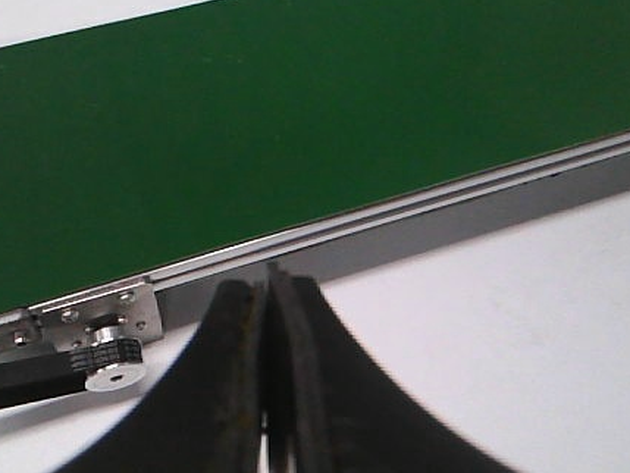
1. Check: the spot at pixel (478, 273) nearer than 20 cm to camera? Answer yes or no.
no
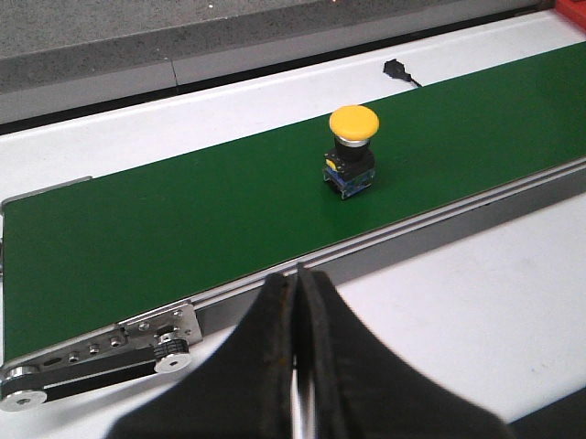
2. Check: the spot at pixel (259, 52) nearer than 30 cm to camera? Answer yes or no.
no
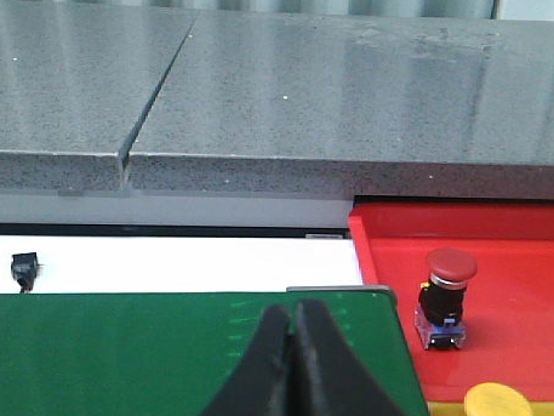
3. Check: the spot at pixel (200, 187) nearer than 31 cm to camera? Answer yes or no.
no
